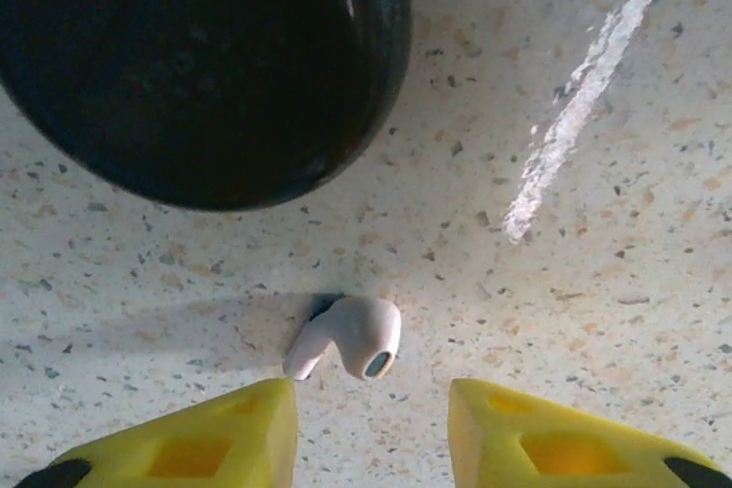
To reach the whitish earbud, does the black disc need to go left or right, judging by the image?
right

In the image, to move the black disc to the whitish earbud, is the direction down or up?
down

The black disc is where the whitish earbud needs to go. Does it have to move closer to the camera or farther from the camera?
closer

